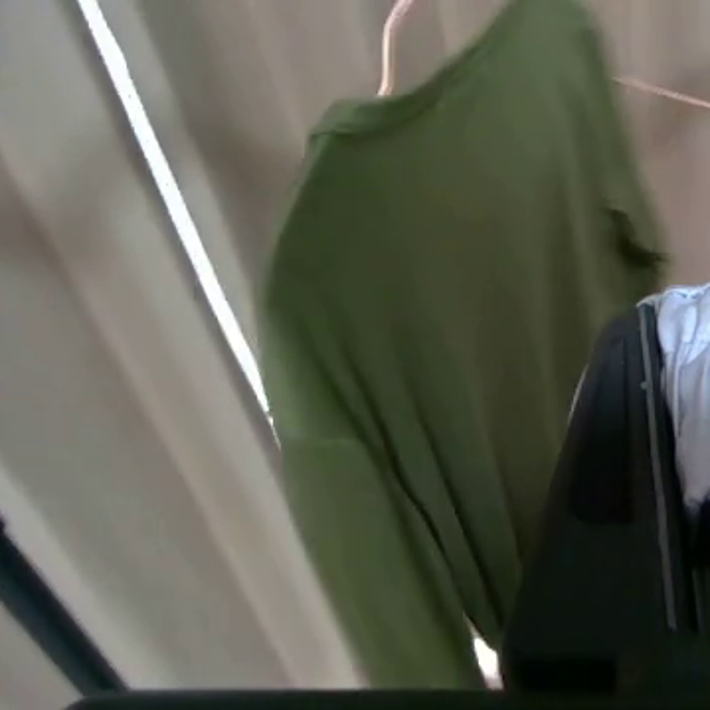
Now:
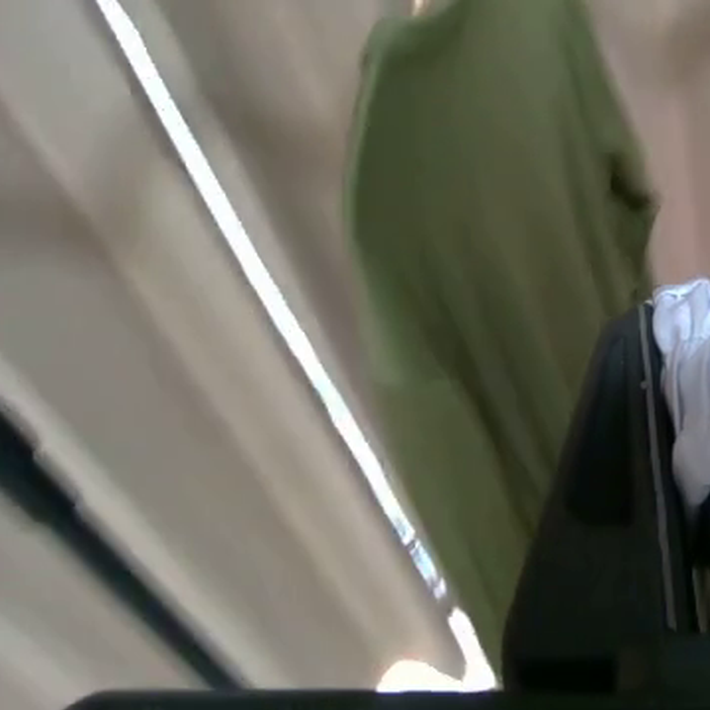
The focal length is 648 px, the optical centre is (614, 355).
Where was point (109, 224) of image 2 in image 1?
[68, 238]
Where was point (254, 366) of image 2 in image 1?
[203, 391]
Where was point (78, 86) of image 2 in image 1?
[53, 101]
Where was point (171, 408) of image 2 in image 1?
[108, 427]
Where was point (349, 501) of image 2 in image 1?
[286, 532]
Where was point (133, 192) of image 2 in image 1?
[98, 209]
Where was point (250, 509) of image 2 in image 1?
[180, 535]
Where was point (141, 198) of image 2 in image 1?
[105, 216]
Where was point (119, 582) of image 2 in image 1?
[40, 615]
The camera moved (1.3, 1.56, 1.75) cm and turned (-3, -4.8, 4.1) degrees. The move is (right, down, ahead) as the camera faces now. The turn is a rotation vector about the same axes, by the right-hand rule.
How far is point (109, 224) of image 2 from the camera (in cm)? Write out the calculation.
In image 1: (68, 238)
Lens distortion: too large to triangulate
Depth by eye ≈ 50.0 cm
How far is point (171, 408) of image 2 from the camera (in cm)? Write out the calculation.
In image 1: (108, 427)
Lens distortion: small
With the camera's turn undone = (108, 427) rotated by (3, 4.8, -4.1) degrees = (197, 421)
Shift in x = 197 - 171 = 26 px
Pixels from centre = 197 - 614 = -417 px
Depth = (focal length × move right - pixels from centre × move ahead) / shift = (648 × 1.3 - (-417) × 1.75) / 26 = (842.4 - (-729.75)) / 26 = 1572.15 / 26 = 60.5 cm
